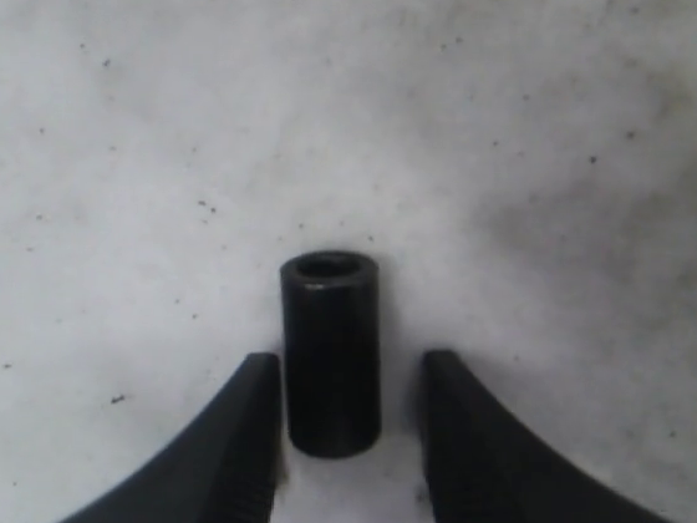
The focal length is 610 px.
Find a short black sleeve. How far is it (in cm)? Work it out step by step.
Location: (330, 354)
Opposite edges: (328, 250), (336, 458)
Apparent span = √((336 − 328)² + (458 − 250)²) = 208 px
Real span ≈ 3.8 cm
Distance = focal length × real span / apparent span = 610 × 3.8 / 208 = 11.1 cm
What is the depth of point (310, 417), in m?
0.110
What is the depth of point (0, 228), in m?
0.127
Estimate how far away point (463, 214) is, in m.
0.110
